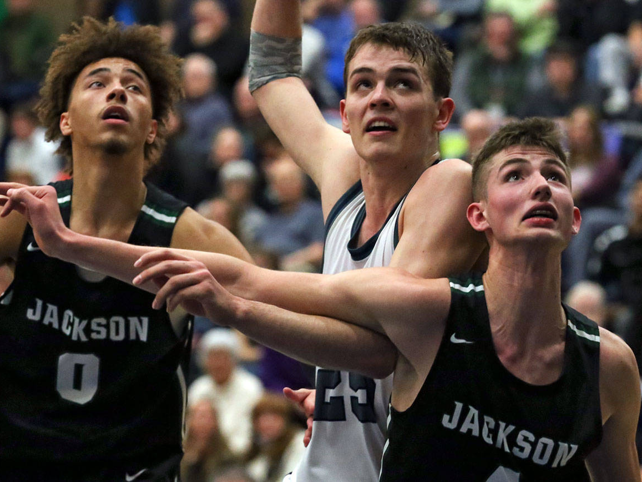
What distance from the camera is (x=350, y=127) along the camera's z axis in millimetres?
4736

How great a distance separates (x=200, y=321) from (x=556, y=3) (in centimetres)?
604

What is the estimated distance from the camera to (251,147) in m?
12.4

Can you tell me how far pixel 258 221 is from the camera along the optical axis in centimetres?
1114

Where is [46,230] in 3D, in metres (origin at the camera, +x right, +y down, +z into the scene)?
(-0.98, -0.04, 4.25)

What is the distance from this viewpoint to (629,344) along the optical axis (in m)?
9.25

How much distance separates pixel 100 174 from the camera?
17.5 feet

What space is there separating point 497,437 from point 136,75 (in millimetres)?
2532

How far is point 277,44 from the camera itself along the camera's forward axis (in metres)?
5.46

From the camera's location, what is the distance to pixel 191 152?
12.1 metres

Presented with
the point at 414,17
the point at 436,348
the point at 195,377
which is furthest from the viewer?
the point at 414,17

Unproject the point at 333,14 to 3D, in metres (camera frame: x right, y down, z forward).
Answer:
(0.15, -2.68, 14.09)

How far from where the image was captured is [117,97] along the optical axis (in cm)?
539

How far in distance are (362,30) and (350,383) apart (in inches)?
57.3

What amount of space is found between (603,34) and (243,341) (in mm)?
5857

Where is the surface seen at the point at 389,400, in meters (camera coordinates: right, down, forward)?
(0.26, 0.60, 4.51)

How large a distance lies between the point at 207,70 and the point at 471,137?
323cm

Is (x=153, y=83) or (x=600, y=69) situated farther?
(x=600, y=69)

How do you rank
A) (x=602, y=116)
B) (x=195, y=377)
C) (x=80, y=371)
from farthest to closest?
(x=602, y=116), (x=195, y=377), (x=80, y=371)

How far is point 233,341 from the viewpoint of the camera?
9.58 metres

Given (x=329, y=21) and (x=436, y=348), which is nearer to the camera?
(x=436, y=348)

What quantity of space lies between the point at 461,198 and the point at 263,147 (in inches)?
314

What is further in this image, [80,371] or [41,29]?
[41,29]
